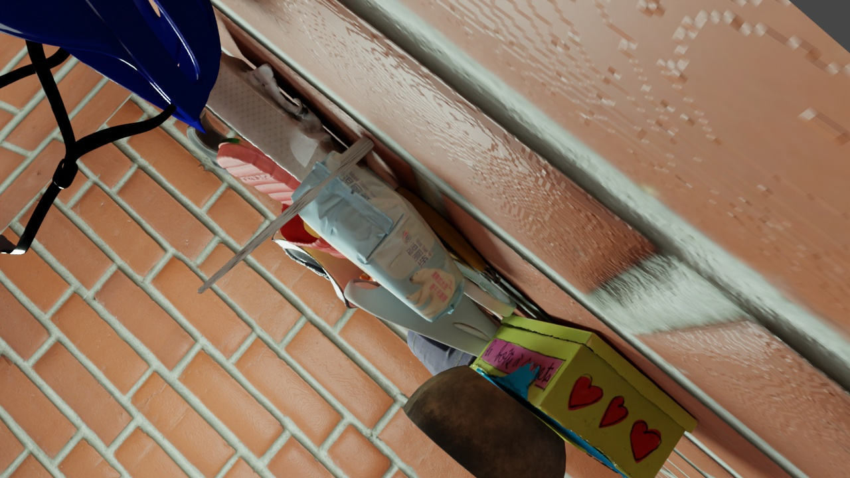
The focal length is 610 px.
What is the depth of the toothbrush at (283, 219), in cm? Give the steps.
Opposite edges: (198, 292), (370, 139)
Physical size across the line of sight ~ 18.4 cm
Size in pixels = sqrt((370 - 198)**2 + (292 - 139)**2) = 230 px
Depth = focal length * physical size / size in pixels = 610 * 18.4 / 230 = 48.8 cm
